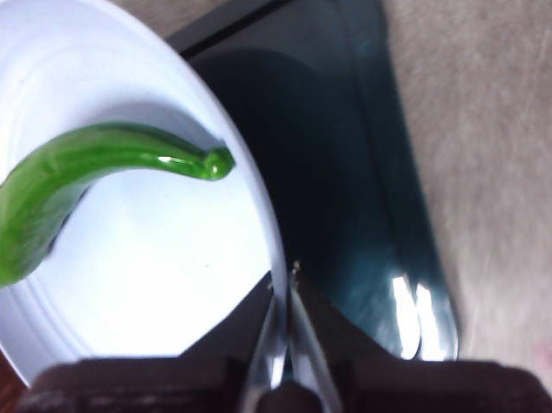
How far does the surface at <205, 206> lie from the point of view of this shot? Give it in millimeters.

around 162 mm

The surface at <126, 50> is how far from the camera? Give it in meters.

around 0.143 m

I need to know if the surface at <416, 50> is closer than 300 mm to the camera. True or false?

true

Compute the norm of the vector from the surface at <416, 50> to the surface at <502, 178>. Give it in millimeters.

around 53 mm

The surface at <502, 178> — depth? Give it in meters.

around 0.131 m

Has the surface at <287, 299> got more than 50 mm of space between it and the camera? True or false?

true

